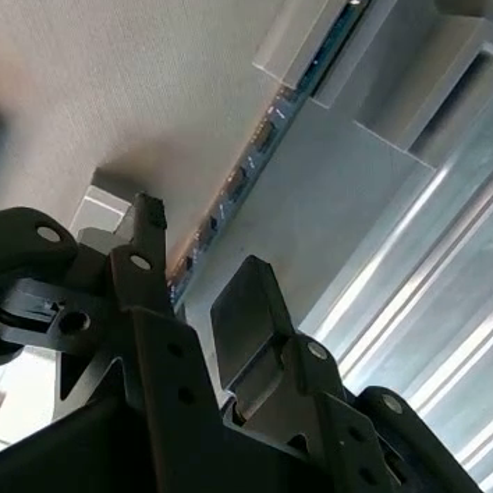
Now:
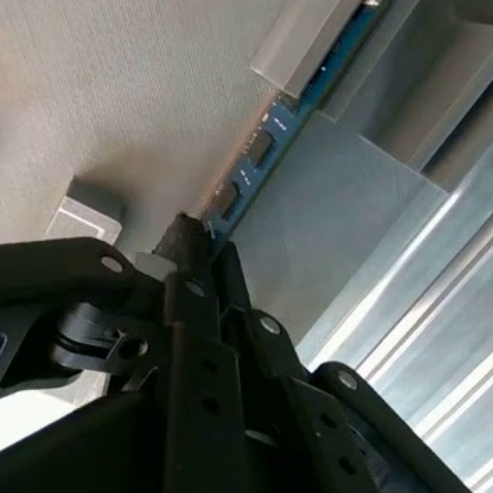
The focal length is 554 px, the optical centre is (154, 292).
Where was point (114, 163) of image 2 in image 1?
[133, 155]
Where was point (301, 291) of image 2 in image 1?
[305, 266]
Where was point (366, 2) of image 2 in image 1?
[351, 1]
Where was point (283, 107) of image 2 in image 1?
[283, 99]
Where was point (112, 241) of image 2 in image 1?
hidden
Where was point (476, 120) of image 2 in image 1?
[455, 103]
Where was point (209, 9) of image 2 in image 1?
[214, 13]
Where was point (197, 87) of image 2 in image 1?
[204, 83]
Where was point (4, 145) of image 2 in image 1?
[34, 142]
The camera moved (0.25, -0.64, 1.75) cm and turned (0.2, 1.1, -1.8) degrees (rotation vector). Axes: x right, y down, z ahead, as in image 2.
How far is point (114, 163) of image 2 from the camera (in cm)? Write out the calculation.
Match in image 1: (133, 155)
Lens distortion: small
With the camera's turn undone = (133, 155) rotated by (-0.2, -1.1, 1.8) degrees = (127, 156)
Disparity in x = 127 - 114 = 13 px
Pixels from centre = 127 - 154 = -27 px
Depth = (focal length * move right - pixels from centre * move ahead) / disparity = (554 * 0.25 - (-27) * 1.75) / 13 = (138.5 - (-47.25)) / 13 = 185.75 / 13 = 14.3 cm
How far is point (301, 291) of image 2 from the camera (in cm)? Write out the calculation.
Match in image 1: (305, 266)
Lens distortion: small
With the camera's turn undone = (305, 266) rotated by (-0.2, -1.1, 1.8) degrees = (294, 273)
Disparity in y = 273 - 291 = -18 px
Pixels from centre = 273 - 292 = -19 px
Depth = (focal length * move down - pixels from centre * move ahead) / disparity = (554 * (-0.64) - (-19) * 1.75) / (-18) = (-354.56 - (-33.25)) / (-18) = -321.31 / (-18) = 17.9 cm
